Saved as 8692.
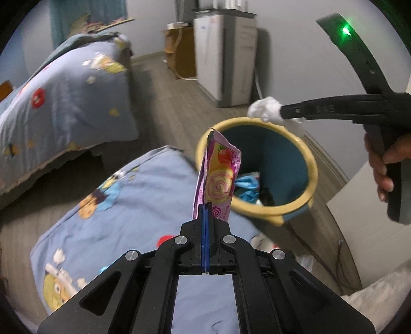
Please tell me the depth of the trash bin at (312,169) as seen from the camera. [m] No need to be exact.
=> about 0.28 m
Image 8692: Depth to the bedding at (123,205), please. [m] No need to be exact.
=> about 0.27 m
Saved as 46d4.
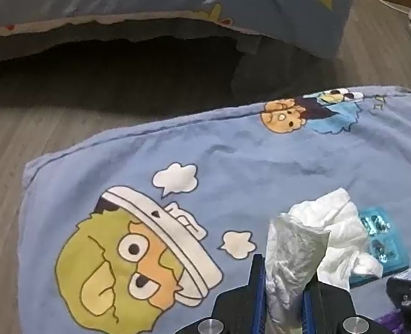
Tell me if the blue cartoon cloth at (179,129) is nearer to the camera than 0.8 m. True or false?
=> true
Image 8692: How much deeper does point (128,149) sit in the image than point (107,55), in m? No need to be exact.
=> about 0.27 m
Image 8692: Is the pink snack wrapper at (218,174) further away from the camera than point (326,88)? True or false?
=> false
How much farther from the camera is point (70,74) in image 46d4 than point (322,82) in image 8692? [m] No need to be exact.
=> 0.38 m
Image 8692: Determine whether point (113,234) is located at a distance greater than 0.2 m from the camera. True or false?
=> true
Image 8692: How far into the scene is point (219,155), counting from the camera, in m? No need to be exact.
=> about 0.14 m
